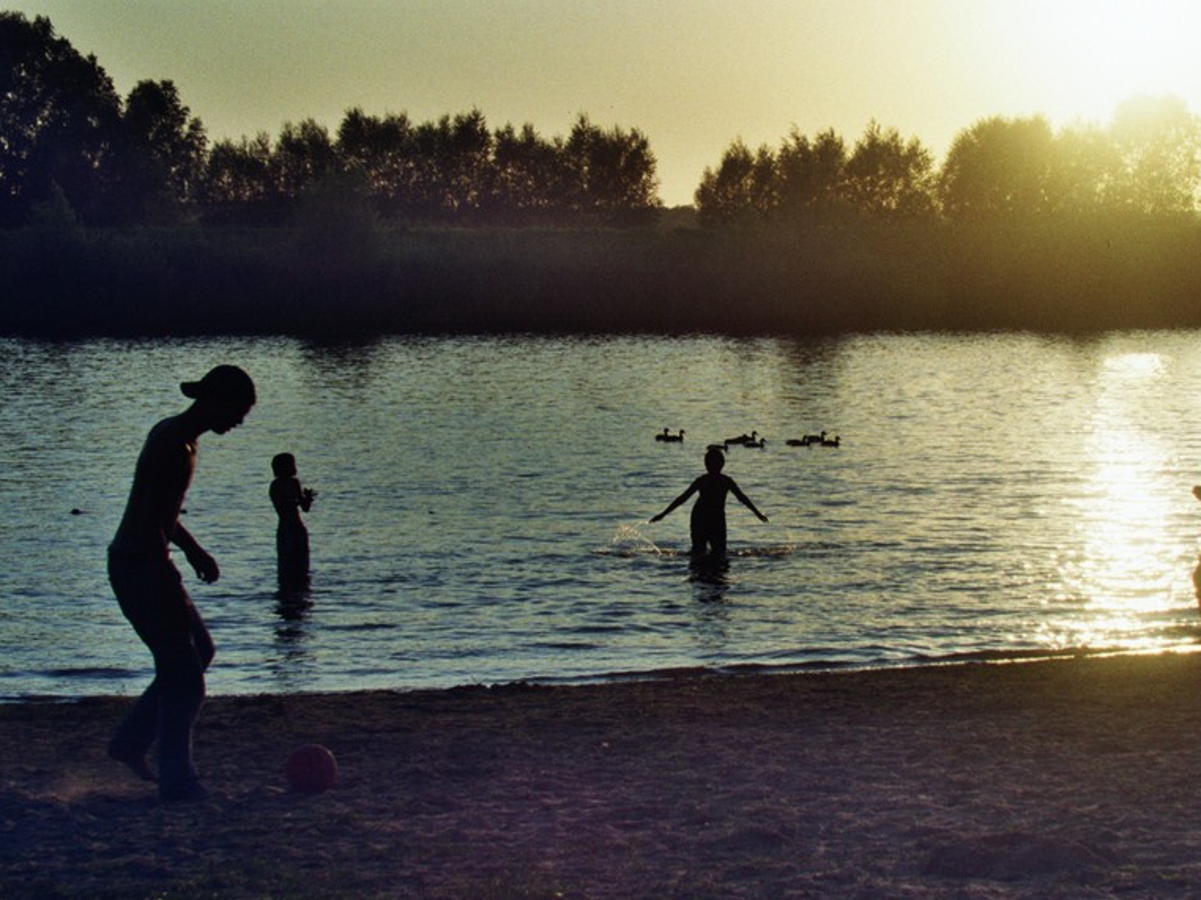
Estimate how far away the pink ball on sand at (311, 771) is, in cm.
915.6
